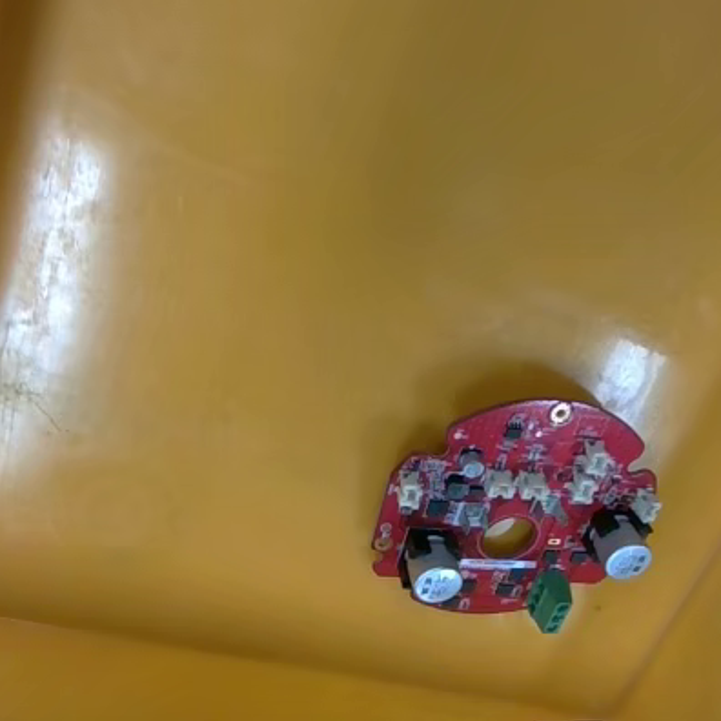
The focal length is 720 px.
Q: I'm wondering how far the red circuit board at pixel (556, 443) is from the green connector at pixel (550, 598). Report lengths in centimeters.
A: 5.9 cm
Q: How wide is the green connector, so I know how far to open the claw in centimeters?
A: 1.5 cm
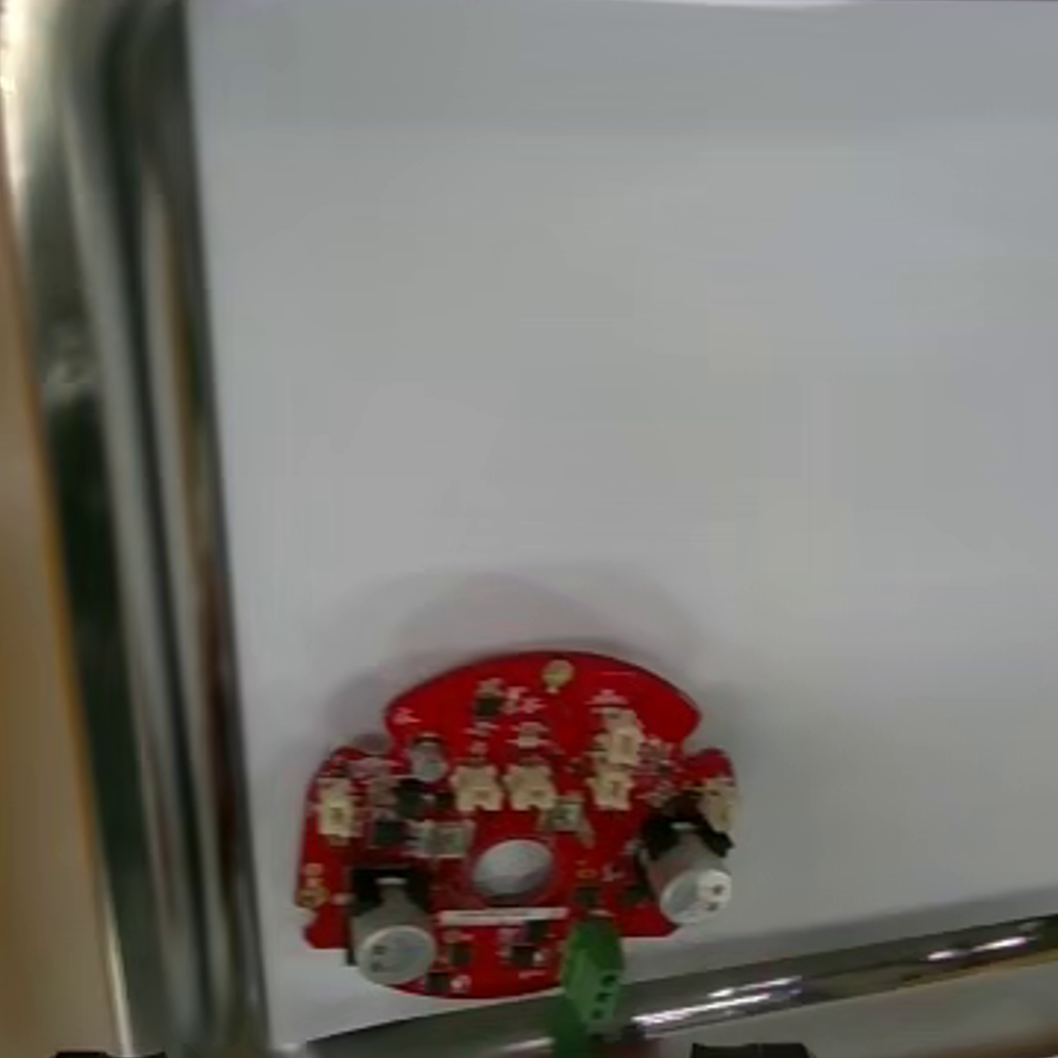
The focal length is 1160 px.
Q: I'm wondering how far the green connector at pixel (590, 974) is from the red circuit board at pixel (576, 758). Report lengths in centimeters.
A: 5.2 cm
